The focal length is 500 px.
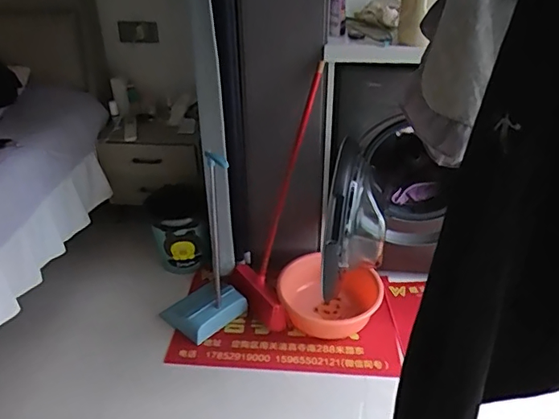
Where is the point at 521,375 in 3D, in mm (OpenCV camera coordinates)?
(295, 203, 614)

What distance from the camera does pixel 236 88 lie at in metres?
1.947

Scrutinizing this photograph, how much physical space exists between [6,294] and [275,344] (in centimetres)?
88.3

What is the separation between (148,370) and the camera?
1.675 meters

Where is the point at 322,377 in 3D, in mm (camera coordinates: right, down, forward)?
(142, 550, 1649)

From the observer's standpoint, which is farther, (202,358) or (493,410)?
(202,358)

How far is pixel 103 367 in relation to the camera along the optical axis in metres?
1.657

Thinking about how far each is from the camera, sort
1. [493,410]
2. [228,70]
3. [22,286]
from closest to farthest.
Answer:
[493,410] < [22,286] < [228,70]

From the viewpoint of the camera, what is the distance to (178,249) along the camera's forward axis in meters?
2.019

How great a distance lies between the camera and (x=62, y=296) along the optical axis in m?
1.756

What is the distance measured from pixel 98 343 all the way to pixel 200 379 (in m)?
0.368

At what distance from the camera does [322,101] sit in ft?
5.673

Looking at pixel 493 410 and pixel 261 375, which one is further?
pixel 261 375

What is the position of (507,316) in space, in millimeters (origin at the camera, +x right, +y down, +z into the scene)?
(228, 107, 503)

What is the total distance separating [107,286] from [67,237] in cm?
25.1

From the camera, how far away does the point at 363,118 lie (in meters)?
1.715

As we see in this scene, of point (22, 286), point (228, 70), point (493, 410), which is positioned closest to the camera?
point (493, 410)

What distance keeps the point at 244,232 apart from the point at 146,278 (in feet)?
1.401

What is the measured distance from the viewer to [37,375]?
5.130 ft

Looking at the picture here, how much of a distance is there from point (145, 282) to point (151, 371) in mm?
400

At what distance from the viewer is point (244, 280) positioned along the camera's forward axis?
1855 mm

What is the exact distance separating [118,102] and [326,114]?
0.953 meters

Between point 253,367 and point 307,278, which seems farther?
point 307,278
